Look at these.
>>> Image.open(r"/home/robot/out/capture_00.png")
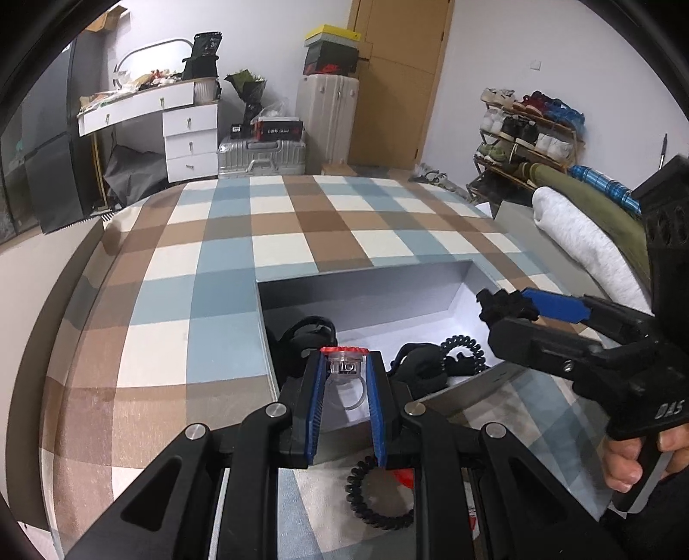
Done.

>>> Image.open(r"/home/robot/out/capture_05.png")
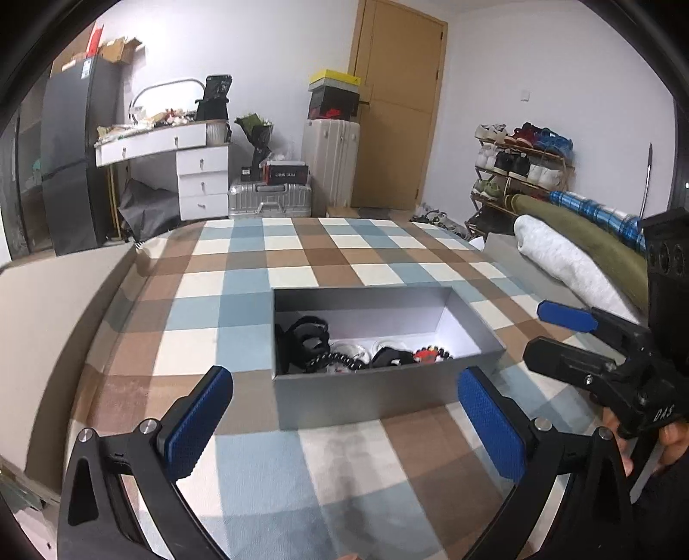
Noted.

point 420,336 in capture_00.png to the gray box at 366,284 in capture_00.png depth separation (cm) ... 3.8
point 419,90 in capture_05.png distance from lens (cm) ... 179.3
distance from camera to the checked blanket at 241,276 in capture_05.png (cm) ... 34.8
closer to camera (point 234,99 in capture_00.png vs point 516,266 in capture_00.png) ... point 516,266 in capture_00.png
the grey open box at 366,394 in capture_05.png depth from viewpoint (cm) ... 16.6
